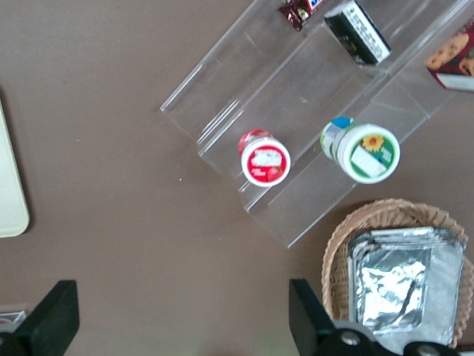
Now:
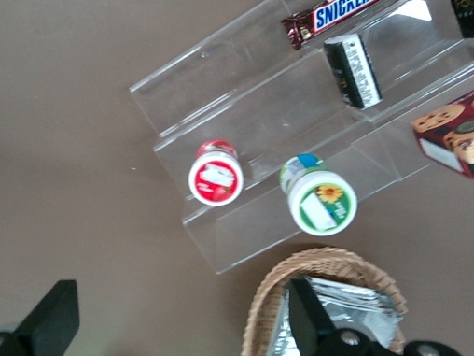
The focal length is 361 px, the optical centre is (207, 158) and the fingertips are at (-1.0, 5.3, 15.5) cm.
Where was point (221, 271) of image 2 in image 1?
[291, 244]
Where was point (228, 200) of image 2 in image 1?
[282, 177]
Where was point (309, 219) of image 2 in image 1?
[361, 170]
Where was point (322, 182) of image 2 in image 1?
[364, 135]
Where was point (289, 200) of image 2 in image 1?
[339, 159]
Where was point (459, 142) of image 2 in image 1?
out of view
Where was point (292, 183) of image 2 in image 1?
[336, 145]
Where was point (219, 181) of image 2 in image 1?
[270, 163]
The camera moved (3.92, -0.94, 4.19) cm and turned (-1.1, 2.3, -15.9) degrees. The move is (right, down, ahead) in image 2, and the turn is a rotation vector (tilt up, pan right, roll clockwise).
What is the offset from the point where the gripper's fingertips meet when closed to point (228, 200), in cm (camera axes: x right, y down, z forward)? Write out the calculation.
Match in image 1: (282, 177)
Lens distortion: small
Corrected for the turn = (282, 177) rotated by (1.1, -2.3, 15.9) degrees = (260, 188)
Disparity in x = 260 − 228 = 32 px
Pixels from centre = 260 − 207 = 53 px
Depth = (focal length × move right − pixels from centre × move ahead) ÷ disparity = (361 × 3.92 − 53 × 4.19) ÷ 32 = (1415.12 − 222.07) ÷ 32 = 1193.05 ÷ 32 = 37.3 cm
Right of the camera = (x − centre x) × depth ÷ focal length = (228 − 207) × 37.3 ÷ 361 = 2.2 cm
Down from the camera = (y − centre y) × depth ÷ focal length = (200 − 158) × 37.3 ÷ 361 = 4.3 cm
From the fingertips = (right, down, depth) − fingertips = (2.2, 4.3, 37.3) − (-1.0, 5.3, 15.5) = (3.2, -1.0, 21.8) cm
Between the fingers? no
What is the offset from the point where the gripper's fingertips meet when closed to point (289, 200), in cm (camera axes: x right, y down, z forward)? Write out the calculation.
Match in image 1: (339, 159)
Lens distortion: small
Corrected for the turn = (339, 159) rotated by (1.1, -2.3, 15.9) degrees = (319, 186)
Disparity in x = 319 − 289 = 30 px
Pixels from centre = 319 − 207 = 112 px
Depth = (focal length × move right − pixels from centre × move ahead) ÷ disparity = (361 × 3.92 − 112 × 4.19) ÷ 30 = (1415.12 − 469.28) ÷ 30 = 945.84 ÷ 30 = 31.5 cm
Right of the camera = (x − centre x) × depth ÷ focal length = (289 − 207) × 31.5 ÷ 361 = 7.2 cm
Down from the camera = (y − centre y) × depth ÷ focal length = (200 − 158) × 31.5 ÷ 361 = 3.7 cm
From the fingertips = (right, down, depth) − fingertips = (7.2, 3.7, 31.5) − (-1.0, 5.3, 15.5) = (8.2, -1.6, 16.0) cm
Between the fingers? no
